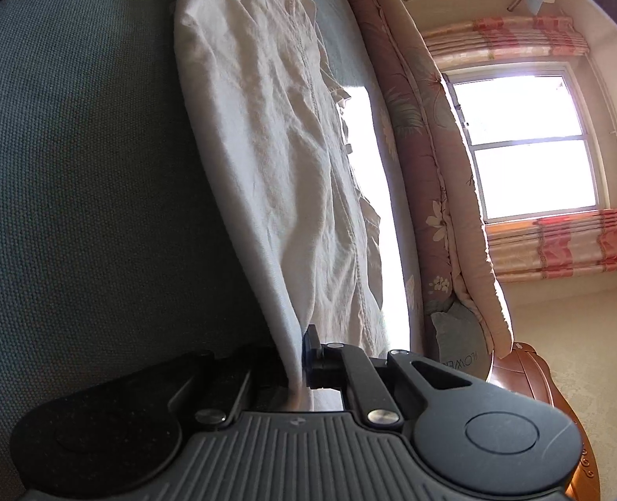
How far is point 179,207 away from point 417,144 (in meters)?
0.827

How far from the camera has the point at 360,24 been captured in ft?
2.582

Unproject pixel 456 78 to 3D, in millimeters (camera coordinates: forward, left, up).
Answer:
(2052, -1338, 1560)

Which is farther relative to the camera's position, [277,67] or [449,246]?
[449,246]

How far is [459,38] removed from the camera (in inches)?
68.18

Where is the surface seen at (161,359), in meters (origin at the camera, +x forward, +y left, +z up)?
(0.097, 0.057, -0.041)

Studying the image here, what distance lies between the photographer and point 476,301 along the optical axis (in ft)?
2.620

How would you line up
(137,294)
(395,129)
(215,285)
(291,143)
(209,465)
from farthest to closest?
(395,129) → (291,143) → (215,285) → (137,294) → (209,465)

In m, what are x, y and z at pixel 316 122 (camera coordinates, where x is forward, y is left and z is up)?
(0.239, -0.007, 0.111)

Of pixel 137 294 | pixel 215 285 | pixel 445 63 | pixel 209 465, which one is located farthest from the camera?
pixel 445 63

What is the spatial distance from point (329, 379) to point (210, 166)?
0.288 ft

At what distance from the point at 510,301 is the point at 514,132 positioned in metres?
1.467

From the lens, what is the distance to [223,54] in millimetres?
133

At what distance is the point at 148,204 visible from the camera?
10.3cm

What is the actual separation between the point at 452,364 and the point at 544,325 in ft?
5.375

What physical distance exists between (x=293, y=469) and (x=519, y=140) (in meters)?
2.831

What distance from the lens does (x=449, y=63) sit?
6.198 feet

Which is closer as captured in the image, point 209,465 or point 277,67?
point 209,465

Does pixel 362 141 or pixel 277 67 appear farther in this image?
pixel 362 141

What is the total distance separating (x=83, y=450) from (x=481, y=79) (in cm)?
296.3

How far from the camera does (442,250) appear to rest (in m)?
0.804

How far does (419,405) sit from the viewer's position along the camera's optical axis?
0.061 m

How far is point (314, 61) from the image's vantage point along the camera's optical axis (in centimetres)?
29.2
